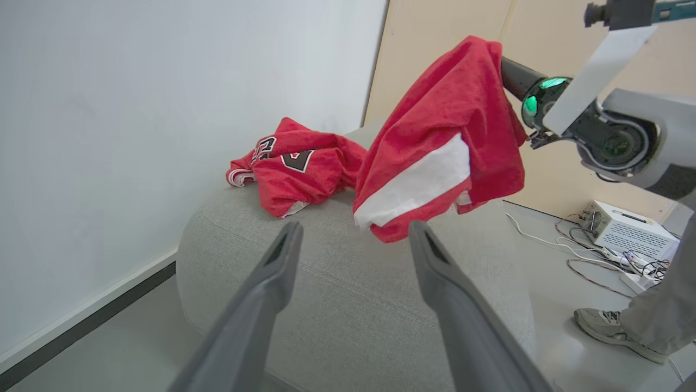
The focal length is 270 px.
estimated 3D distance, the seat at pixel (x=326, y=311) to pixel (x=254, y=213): 18.1 cm.
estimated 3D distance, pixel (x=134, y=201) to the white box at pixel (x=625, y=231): 186.1 cm.
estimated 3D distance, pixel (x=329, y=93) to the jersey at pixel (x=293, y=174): 89.4 cm.
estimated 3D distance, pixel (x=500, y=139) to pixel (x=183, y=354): 65.9 cm.
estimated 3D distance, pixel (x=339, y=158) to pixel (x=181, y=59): 40.2 cm.
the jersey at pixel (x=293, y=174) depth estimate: 39.9 cm.
